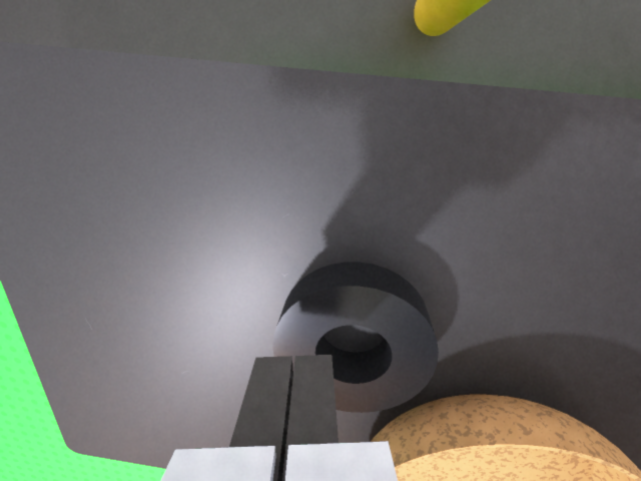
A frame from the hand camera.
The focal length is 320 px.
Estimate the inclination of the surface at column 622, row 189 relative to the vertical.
90 degrees
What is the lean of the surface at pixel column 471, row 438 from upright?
1 degree
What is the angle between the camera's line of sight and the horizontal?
65 degrees
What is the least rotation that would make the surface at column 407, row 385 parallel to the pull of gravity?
90 degrees
